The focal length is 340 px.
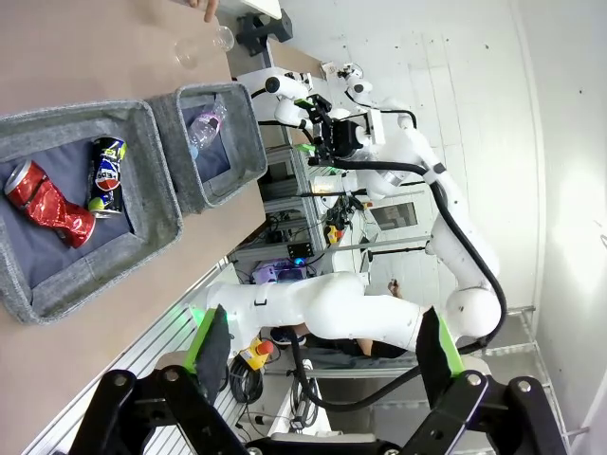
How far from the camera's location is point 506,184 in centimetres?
325.9

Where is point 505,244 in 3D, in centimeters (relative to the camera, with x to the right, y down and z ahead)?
(224.1, 13.6, 346.1)

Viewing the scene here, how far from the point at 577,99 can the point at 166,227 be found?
10.510 ft

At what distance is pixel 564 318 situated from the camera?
8.846ft

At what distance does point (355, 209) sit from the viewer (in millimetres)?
2624

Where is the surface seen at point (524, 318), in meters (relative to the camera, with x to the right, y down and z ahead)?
(2.705, 1.073, 3.635)

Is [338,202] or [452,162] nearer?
[338,202]

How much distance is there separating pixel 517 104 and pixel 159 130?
3.614 metres

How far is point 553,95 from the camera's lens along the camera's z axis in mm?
2527

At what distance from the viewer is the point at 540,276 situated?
331.7 centimetres

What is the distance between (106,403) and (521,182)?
3.958m

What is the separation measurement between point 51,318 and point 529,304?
4.554 metres

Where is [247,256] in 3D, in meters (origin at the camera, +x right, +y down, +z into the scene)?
(-0.372, 0.151, 2.116)

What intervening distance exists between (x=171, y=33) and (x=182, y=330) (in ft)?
2.243

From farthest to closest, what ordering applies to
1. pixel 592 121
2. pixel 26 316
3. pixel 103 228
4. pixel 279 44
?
pixel 592 121
pixel 279 44
pixel 103 228
pixel 26 316

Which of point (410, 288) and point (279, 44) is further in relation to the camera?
point (410, 288)

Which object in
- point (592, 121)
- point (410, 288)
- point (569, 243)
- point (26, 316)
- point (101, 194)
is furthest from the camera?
point (410, 288)

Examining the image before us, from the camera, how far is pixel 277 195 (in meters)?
2.292

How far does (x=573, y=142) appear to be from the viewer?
2355 millimetres

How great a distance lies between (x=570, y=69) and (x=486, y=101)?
3.411ft

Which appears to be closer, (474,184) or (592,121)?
(592,121)

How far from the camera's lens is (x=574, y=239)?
2520 mm

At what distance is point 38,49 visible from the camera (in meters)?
0.323
